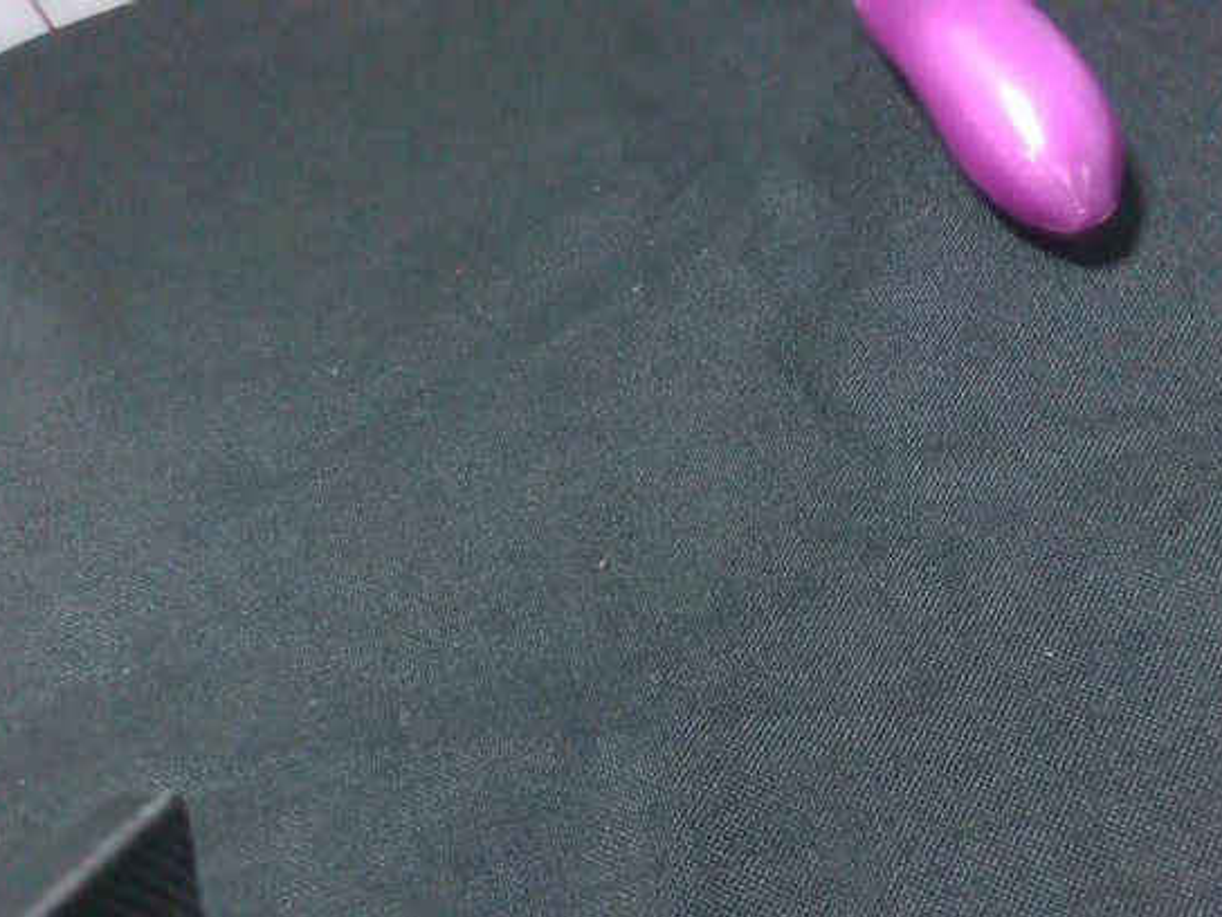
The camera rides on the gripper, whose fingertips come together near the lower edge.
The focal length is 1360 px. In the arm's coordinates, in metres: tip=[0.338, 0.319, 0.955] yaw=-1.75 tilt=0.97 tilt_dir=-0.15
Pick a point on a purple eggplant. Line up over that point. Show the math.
Purple eggplant: at (998, 104)
Going straight down, the gripper lands: below the picture
Gap right in the picture ≈ 0.090 m
Gap up in the picture ≈ 0.312 m
Picture right, in the arm's axes = (cos(yaw), sin(yaw)) = (cos(-1.75), sin(-1.75)) = (-0.178, -0.984)
Picture up, in the arm's axes = (-sin(yaw), cos(yaw)) = (0.984, -0.178)
Move = gap right × picture right + gap up × picture up = 0.090 × (-0.178, -0.984) + 0.312 × (0.984, -0.178) = (0.291, -0.144) m
New position = tip + move = (0.338, 0.319) + (0.291, -0.144) = (0.629, 0.175) m
Distance to move = √(0.291² + (-0.144)²) = 0.325 m
Already lined up (within 0.02 m)? 0.325 ≥ 0.02, so no
